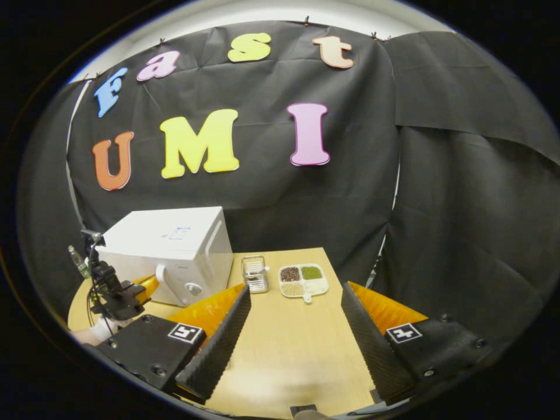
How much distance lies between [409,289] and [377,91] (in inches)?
45.01

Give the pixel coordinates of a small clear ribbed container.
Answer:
(255,274)

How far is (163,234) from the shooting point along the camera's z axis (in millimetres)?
445

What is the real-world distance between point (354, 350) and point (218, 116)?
99.5 cm

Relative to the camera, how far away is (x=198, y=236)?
0.442 meters

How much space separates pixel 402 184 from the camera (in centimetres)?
77.5

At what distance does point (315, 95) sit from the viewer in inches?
25.16

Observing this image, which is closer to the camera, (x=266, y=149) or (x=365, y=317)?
(x=365, y=317)

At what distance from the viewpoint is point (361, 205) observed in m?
0.841

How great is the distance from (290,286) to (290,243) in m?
0.355

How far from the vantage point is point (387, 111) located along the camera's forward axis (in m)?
0.672

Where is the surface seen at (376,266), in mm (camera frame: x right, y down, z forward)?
(615, 410, 1037)

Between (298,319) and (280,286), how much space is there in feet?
0.475

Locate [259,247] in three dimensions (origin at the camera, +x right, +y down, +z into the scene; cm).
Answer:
(-9.8, 20.1, 87.8)

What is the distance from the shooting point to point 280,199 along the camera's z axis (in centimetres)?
79.9

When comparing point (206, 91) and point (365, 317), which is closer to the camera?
point (365, 317)

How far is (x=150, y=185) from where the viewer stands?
0.677 m

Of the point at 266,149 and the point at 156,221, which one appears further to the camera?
the point at 266,149
